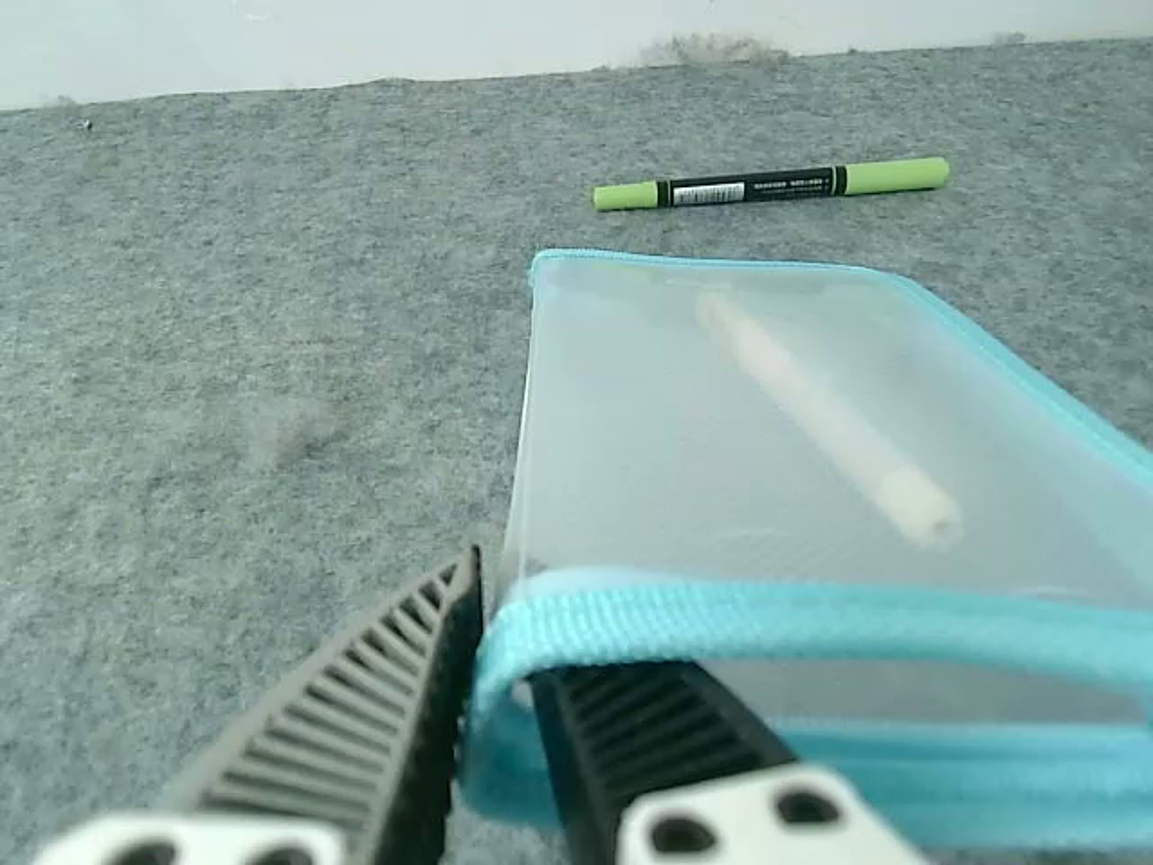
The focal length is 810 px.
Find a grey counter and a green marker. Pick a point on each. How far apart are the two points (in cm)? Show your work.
Grey counter: at (236, 399), depth ≈ 27.0 cm
Green marker: at (775, 181), depth ≈ 32.4 cm
Difference across the image ≈ 21.1 cm
Depth difference = 32.4 − 27.0 = 5.4 cm
Straight-line distance = √(difference across the image² + depth difference²) = √(21.1² + 5.4²) = 21.8 cm
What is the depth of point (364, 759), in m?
0.08
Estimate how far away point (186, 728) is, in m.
0.20
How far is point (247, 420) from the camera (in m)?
0.26
